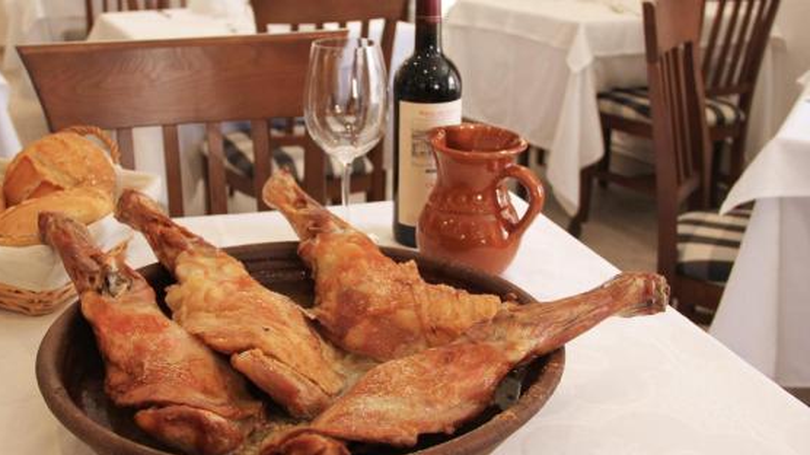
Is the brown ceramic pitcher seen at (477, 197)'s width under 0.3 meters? Yes
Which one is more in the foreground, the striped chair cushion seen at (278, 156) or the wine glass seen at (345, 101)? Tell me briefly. The wine glass is closer to the camera.
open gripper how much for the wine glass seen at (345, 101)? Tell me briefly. Probably around 0.09 meters.
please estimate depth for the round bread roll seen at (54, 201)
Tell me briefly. It's roughly 1.32 meters from the lens.
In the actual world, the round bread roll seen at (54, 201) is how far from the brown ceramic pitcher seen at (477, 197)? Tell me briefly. About 0.43 meters.
